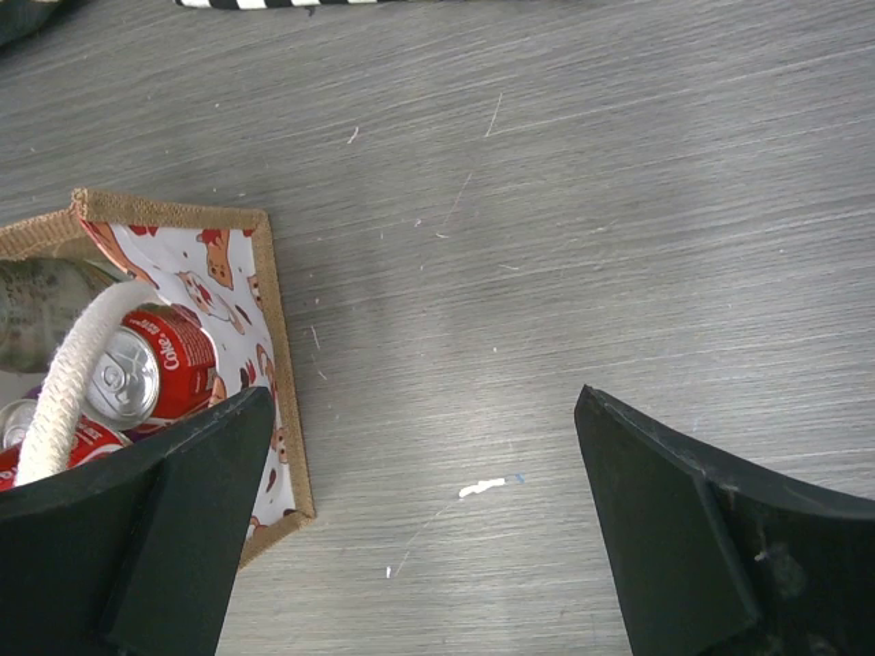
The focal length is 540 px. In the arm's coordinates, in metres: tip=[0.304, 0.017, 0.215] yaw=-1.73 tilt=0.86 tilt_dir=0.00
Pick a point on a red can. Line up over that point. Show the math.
Red can: pixel (96, 440)
Spot straight below the gripper: (484, 353)
Offset right in the picture ≈ -0.166 m
Offset up in the picture ≈ -0.034 m
Picture right, in the arm's axes = (cos(yaw), sin(yaw)) = (cos(-1.73), sin(-1.73)) = (-0.159, -0.987)
Picture up, in the arm's axes = (-sin(yaw), cos(yaw)) = (0.987, -0.159)
Move = offset right × picture right + offset up × picture up = -0.166 × (-0.159, -0.987) + (-0.034) × (0.987, -0.159) = (-0.007, 0.169) m
New position = tip + move = (0.304, 0.017) + (-0.007, 0.169) = (0.297, 0.186) m
Length of the move = √((-0.007)² + 0.169²) = 0.169 m
Already lined up (within 0.02 m)? 0.169 ≥ 0.02, so no
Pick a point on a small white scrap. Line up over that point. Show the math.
Small white scrap: pixel (481, 485)
Spot straight below the gripper: (484, 353)
Offset right in the picture ≈ -0.002 m
Offset up in the picture ≈ -0.088 m
Picture right, in the arm's axes = (cos(yaw), sin(yaw)) = (cos(-1.73), sin(-1.73)) = (-0.159, -0.987)
Picture up, in the arm's axes = (-sin(yaw), cos(yaw)) = (0.987, -0.159)
Move = offset right × picture right + offset up × picture up = -0.002 × (-0.159, -0.987) + (-0.088) × (0.987, -0.159) = (-0.087, 0.016) m
New position = tip + move = (0.304, 0.017) + (-0.087, 0.016) = (0.217, 0.033) m
Length of the move = √((-0.087)² + 0.016²) = 0.088 m
Already lined up (within 0.02 m)? 0.088 ≥ 0.02, so no
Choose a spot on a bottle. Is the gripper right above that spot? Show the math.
Bottle: pixel (47, 293)
Spot straight below the gripper: (484, 353)
Offset right in the picture ≈ -0.210 m
Offset up in the picture ≈ 0.036 m
Picture right, in the arm's axes = (cos(yaw), sin(yaw)) = (cos(-1.73), sin(-1.73)) = (-0.159, -0.987)
Picture up, in the arm's axes = (-sin(yaw), cos(yaw)) = (0.987, -0.159)
Move = offset right × picture right + offset up × picture up = -0.210 × (-0.159, -0.987) + 0.036 × (0.987, -0.159) = (0.069, 0.202) m
New position = tip + move = (0.304, 0.017) + (0.069, 0.202) = (0.373, 0.219) m
Length of the move = √(0.069² + 0.202²) = 0.213 m
Lined up (within 0.02 m)? 0.213 ≥ 0.02, so no
